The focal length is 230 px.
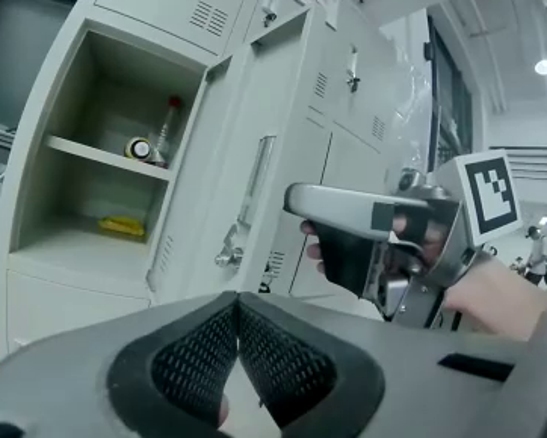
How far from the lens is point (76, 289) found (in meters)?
0.30

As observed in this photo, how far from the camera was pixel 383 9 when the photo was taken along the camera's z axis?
1161mm

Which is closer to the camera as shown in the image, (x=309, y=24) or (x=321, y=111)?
(x=309, y=24)

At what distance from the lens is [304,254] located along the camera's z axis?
0.57 metres

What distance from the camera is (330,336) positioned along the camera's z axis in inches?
2.96

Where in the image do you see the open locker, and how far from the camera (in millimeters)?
(106, 174), 601 millimeters

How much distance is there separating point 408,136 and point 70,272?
1.09 metres

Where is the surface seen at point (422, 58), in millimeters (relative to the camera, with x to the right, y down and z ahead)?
(1600, -1549, 1819)

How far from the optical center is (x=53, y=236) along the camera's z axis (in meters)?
0.36

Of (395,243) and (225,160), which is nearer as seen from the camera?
(395,243)

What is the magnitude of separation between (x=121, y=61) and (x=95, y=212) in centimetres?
48.7

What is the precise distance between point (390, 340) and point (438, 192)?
0.419 feet

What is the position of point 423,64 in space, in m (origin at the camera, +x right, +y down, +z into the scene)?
(1.610, -1.487, 1.839)

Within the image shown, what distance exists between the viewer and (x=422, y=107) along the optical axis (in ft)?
2.93

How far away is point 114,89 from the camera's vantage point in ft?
1.71

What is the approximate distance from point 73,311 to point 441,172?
54.1cm

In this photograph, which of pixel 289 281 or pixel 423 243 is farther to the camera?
pixel 289 281

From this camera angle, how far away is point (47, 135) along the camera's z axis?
0.26m
